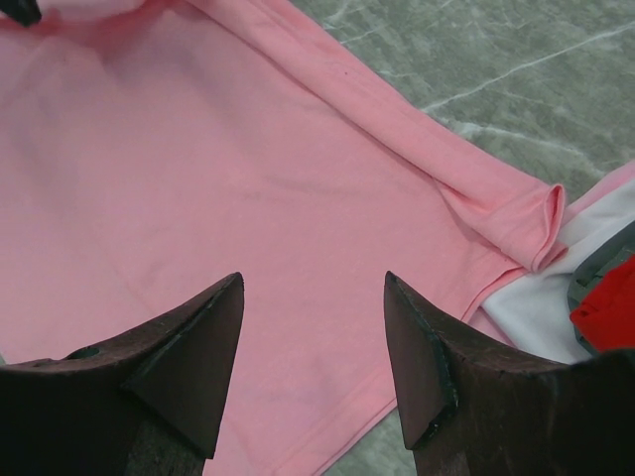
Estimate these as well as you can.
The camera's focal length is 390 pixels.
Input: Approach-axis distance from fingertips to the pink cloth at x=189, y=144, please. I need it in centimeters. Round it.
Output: ~17 centimeters.
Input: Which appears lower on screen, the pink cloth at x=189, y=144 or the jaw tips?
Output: The jaw tips.
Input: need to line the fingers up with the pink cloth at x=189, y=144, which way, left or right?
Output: Left.
